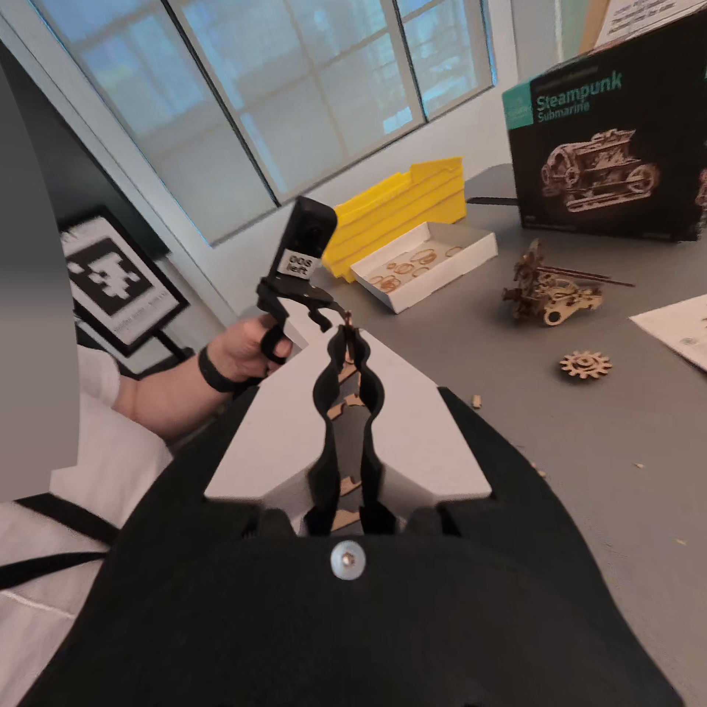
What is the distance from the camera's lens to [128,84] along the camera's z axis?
2.106 metres

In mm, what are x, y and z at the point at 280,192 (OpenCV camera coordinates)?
(-649, -1437, 2645)

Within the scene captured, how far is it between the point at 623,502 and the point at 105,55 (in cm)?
335.7

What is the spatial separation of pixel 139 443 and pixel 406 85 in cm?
337.4

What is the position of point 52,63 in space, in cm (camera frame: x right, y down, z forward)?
(-195.5, -188.6, 192.9)

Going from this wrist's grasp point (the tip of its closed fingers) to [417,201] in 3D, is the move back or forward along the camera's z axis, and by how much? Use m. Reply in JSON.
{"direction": "forward", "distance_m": 0.376}

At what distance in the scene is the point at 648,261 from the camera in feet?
0.938

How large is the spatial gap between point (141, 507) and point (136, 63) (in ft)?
10.604

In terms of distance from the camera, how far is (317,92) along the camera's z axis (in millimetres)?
2416

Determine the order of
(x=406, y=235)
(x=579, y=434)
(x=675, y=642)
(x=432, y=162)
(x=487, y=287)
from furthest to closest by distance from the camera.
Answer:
1. (x=432, y=162)
2. (x=406, y=235)
3. (x=487, y=287)
4. (x=579, y=434)
5. (x=675, y=642)

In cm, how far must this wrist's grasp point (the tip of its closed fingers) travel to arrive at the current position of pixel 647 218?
35.2

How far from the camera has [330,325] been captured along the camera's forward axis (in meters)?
0.270

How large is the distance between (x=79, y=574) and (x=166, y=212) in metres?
2.922

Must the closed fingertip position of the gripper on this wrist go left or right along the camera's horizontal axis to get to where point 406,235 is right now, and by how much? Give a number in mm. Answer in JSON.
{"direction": "right", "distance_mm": 101}

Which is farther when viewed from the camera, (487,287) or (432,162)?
(432,162)

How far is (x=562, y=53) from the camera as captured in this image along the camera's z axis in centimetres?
236.8

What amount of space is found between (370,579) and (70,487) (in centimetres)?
27.7

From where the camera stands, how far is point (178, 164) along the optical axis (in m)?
2.370

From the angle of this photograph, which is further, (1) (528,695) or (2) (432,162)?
(2) (432,162)

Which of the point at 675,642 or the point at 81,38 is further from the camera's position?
the point at 81,38

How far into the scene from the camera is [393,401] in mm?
89

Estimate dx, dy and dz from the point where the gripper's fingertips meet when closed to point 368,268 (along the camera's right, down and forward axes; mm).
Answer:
(30, -148, 410)

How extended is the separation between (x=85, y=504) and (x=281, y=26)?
322.0 cm

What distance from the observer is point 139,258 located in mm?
808

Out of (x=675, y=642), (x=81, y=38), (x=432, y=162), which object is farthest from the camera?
(x=81, y=38)

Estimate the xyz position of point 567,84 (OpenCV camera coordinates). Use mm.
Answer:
(210, -263, 291)

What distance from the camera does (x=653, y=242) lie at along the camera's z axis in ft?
0.995
